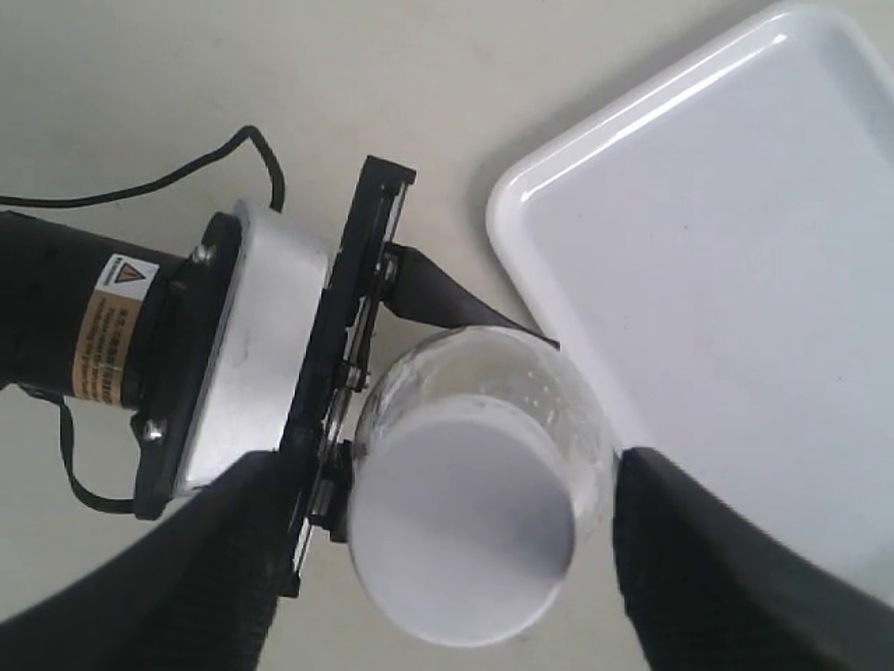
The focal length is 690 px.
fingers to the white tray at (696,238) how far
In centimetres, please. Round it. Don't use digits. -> Twenty-five centimetres
